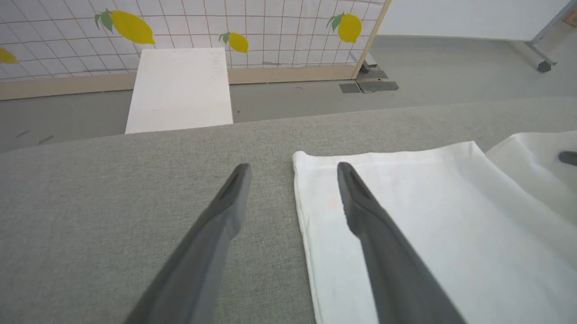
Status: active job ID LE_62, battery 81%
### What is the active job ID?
LE_62

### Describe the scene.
A white cloth lies on a grey, textured surface, with two dark gripper fingers in the foreground. Behind it is a wood-framed panel with a grid and yellow lemon shapes, standing on a grey floor. A plain white rectangular item sits near the far edge of the grey surface.

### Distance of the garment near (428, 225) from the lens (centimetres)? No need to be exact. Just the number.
19

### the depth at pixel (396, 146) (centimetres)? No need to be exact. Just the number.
24

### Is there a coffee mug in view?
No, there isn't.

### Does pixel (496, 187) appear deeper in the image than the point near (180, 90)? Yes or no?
no

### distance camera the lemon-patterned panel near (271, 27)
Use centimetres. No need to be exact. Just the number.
61

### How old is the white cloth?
The photo can't show how old the cloth is.

